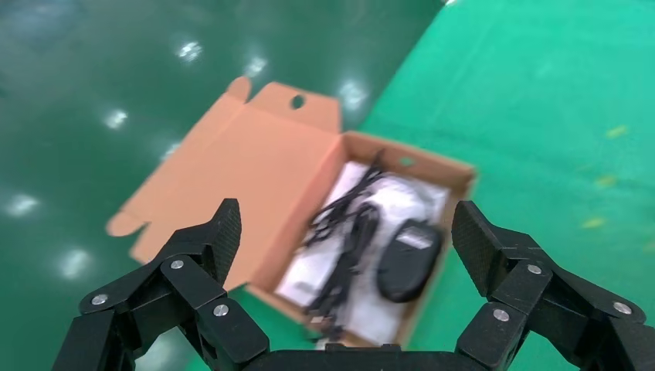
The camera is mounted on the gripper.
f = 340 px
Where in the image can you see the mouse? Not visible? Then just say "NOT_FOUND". (409, 259)
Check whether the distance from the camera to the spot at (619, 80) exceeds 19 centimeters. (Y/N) Y
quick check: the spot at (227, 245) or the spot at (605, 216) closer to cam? the spot at (227, 245)
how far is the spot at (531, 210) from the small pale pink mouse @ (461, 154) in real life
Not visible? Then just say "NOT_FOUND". NOT_FOUND
